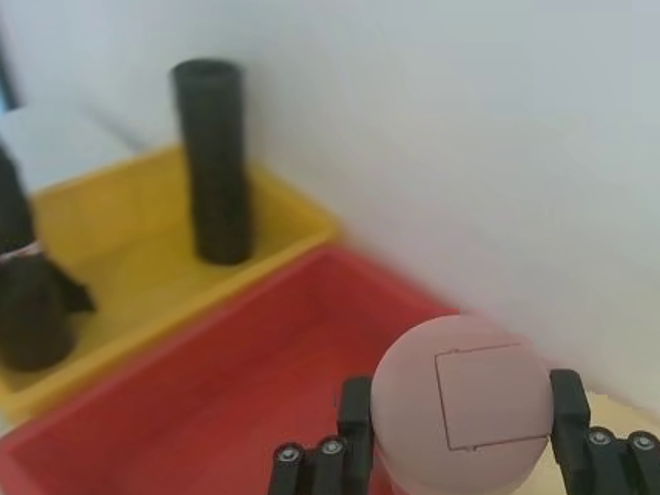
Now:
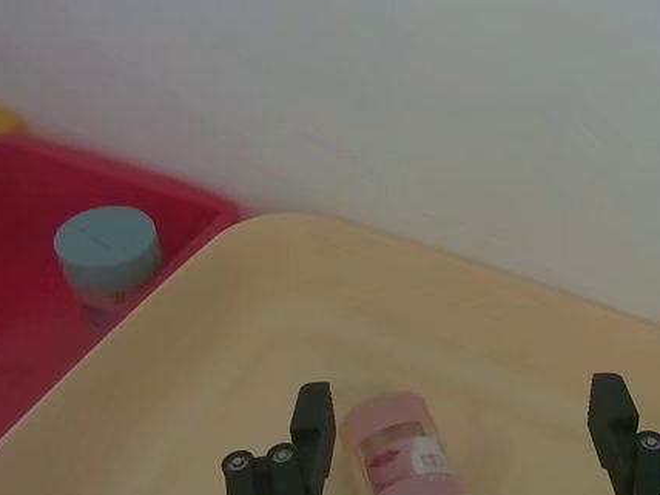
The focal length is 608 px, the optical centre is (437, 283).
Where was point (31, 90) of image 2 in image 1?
[354, 207]
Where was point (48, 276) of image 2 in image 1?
[331, 381]
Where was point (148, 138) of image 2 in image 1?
[449, 275]
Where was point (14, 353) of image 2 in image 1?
hidden
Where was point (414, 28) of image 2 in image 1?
out of view
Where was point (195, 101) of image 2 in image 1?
[509, 261]
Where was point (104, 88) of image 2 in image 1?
[422, 225]
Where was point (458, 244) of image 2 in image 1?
out of view
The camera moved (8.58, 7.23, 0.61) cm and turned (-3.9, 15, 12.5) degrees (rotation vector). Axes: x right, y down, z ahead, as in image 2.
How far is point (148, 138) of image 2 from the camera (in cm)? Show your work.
In image 1: (449, 275)
Lens distortion: small
Without the rotation = (449, 275) rotated by (3.9, -15, -12.5) degrees = (281, 248)
Parallax in x = 281 - 148 = 133 px
Pixels from centre = 281 - 437 = -156 px
Depth = (focal length * move right - pixels from centre * move ahead) / parallax = (608 * 8.58 - (-156) * 0.61) / 133 = (5216.64 - (-95.16)) / 133 = 5311.8 / 133 = 39.9 cm
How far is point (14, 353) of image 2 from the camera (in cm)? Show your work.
In image 1: hidden, so can't triangulate
Depth by eye ≈ 35.1 cm
